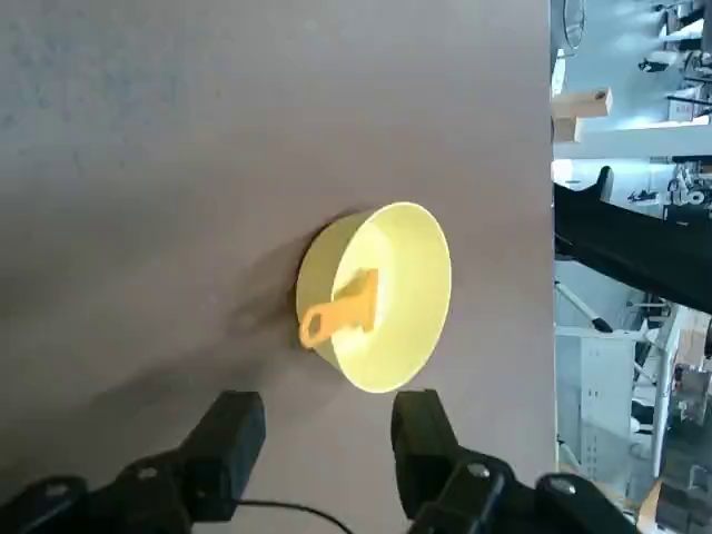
Could you work out the distance between pixel (x=375, y=510) and the gray cup brush near (x=339, y=309)? Use centimetres.
Answer:
22.4 cm
Distance of the gray cup brush near (x=339, y=309) from the lens? Use centimetres.
Answer:
22.6 cm
Need depth of the yellow bowl near (x=417, y=260) from the camera. Use centimetres.
Answer:
31.0 cm
Give the depth of pixel (x=592, y=357) relative to the camera. Use centimetres.
Answer:
223.3 cm
Check if pixel (x=288, y=452) is closer to camera than pixel (x=58, y=65).
Answer:
no
farther from camera: pixel (x=615, y=451) or pixel (x=375, y=510)?
Answer:
pixel (x=615, y=451)
In terms of distance to the camera, which is greater: pixel (x=438, y=25) or pixel (x=536, y=273)?
Answer:
pixel (x=536, y=273)
Work out how far the yellow bowl near (x=417, y=260) is from pixel (x=536, y=273). Use centimetres.
Answer:
30.8 cm
